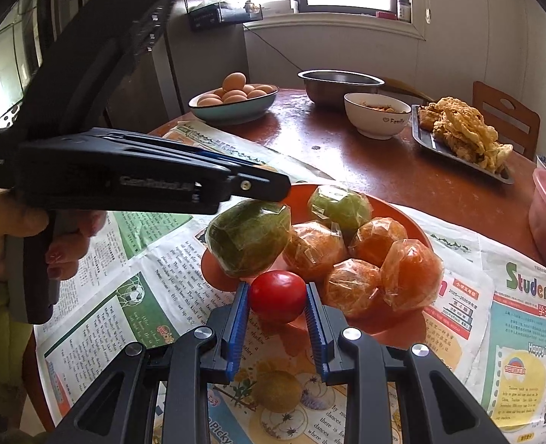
- farther target (the red tomato at (278, 295), the spot at (370, 271)): The spot at (370, 271).
- the spot at (105, 286) distance from lens: 17.6 cm.
- the spot at (439, 180) → the red tomato at (278, 295) length: 28.3 cm.
- viewer distance to the spot at (334, 137): 34.6 cm.
- farther from lens, the spot at (103, 308) or the spot at (439, 180): The spot at (439, 180).
- distance the spot at (271, 431) to the spot at (103, 308): 17.3 cm.
- distant one of the spot at (271, 431), the spot at (172, 118): The spot at (172, 118).
